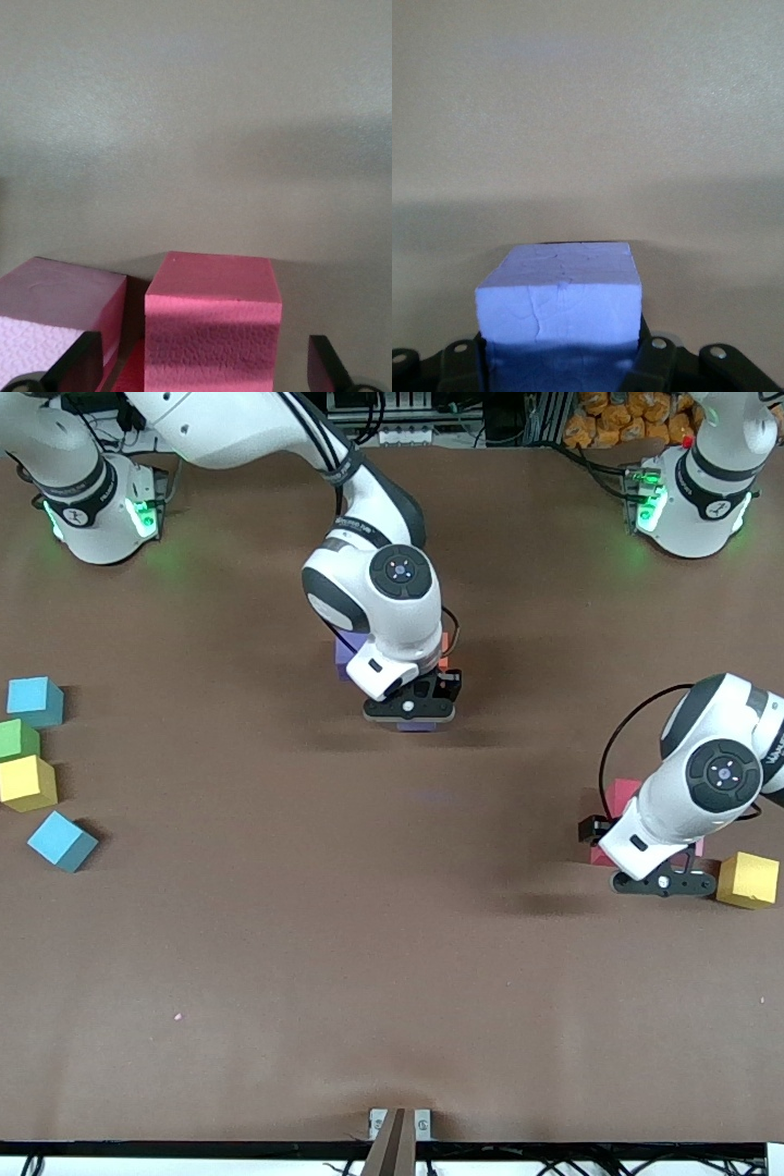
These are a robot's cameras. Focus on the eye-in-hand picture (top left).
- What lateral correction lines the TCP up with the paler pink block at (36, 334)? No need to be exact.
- 7 centimeters left
